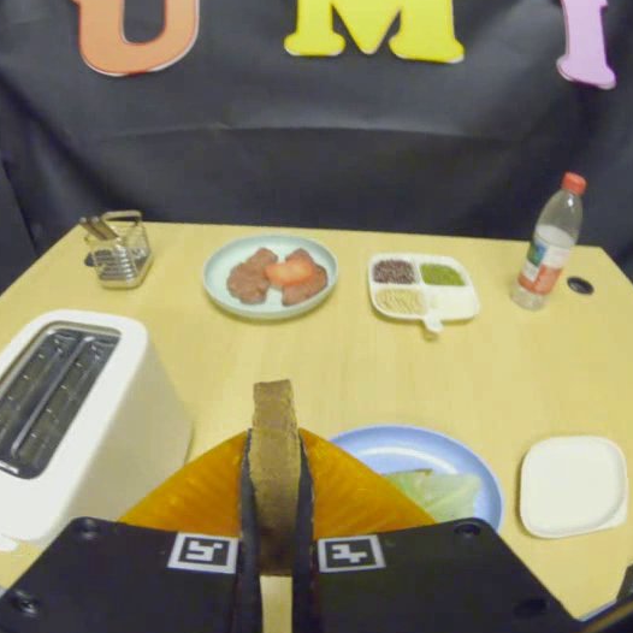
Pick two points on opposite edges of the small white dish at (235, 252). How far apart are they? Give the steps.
Real span ≈ 20.3 cm
Edges: (203, 276), (337, 276)
Apparent span = 337 − 203 = 134 px
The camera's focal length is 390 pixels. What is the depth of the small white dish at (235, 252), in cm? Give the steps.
Distance from the camera = focal length × real span / apparent span = 390 × 20.3 / 134 = 59.1 cm
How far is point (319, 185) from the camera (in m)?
0.805
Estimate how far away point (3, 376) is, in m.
0.208
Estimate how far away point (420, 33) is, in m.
0.605
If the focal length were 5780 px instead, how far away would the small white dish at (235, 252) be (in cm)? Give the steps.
Distance from the camera = focal length × real span / apparent span = 5780 × 20.3 / 134 = 875.6 cm
